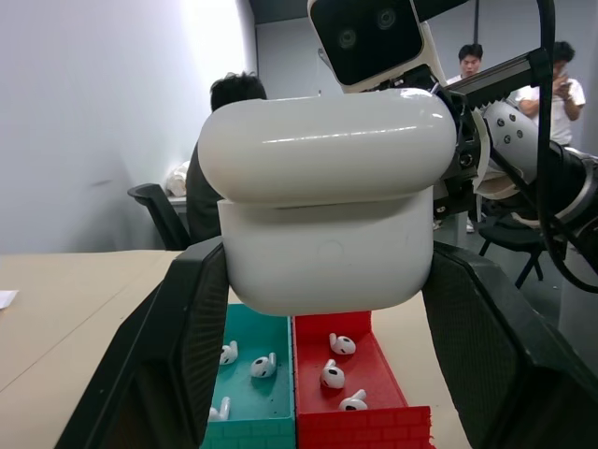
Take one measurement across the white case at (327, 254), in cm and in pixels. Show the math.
Physical span ≈ 5.0 cm
Opposite edges: (226, 260), (430, 248)
Apparent span = √((430 - 226)² + (260 - 248)²) = 204 px
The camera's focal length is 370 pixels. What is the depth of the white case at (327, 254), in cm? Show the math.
Distance from the camera = focal length · physical span / apparent span = 370 · 5.0 / 204 = 9.1 cm
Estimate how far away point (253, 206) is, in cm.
8.2
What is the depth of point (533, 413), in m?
0.063
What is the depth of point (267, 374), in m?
0.313
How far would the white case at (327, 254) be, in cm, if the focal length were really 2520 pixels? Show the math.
Distance from the camera = focal length · physical span / apparent span = 2520 · 5.0 / 204 = 61.8 cm
